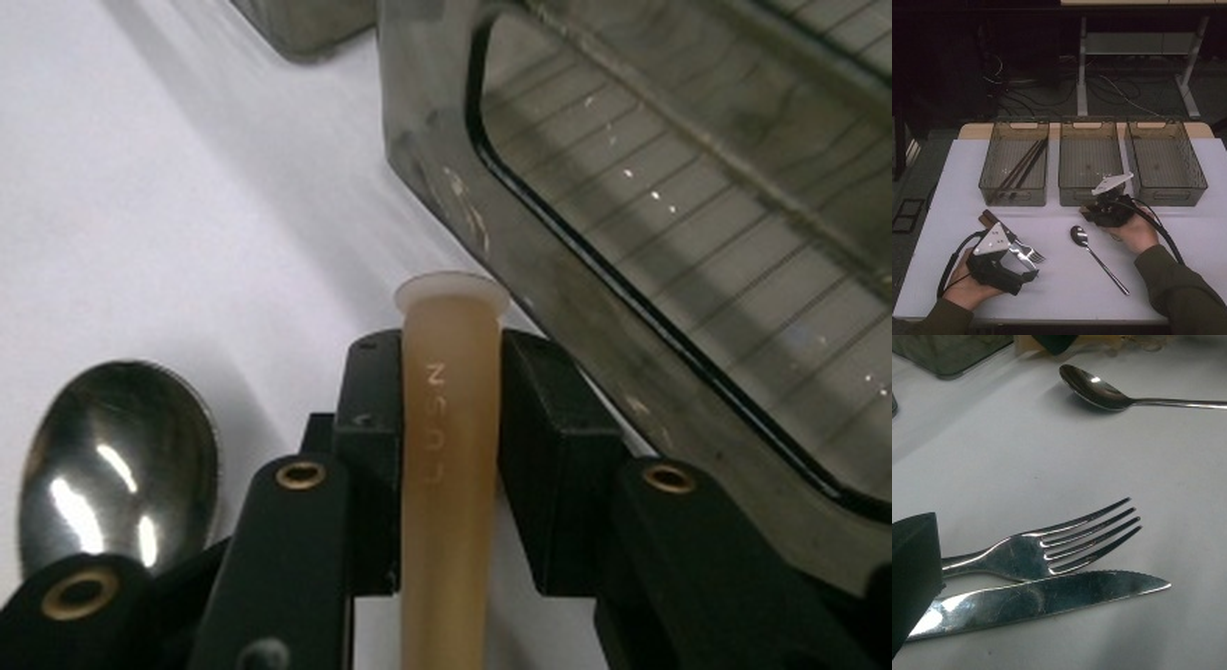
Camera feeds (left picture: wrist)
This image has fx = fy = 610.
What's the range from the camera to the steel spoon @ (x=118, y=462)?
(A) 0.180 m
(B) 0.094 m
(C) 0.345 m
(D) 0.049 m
(B)
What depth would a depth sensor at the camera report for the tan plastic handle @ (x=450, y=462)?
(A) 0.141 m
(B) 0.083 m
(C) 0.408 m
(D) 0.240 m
(B)
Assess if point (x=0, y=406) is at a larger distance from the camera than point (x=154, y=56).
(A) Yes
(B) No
(B)
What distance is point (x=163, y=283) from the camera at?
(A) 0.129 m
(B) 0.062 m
(A)
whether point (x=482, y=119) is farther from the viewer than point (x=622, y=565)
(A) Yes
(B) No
(A)
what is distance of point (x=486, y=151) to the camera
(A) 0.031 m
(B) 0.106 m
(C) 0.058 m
(B)
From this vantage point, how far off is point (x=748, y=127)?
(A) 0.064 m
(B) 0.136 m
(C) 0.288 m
(A)
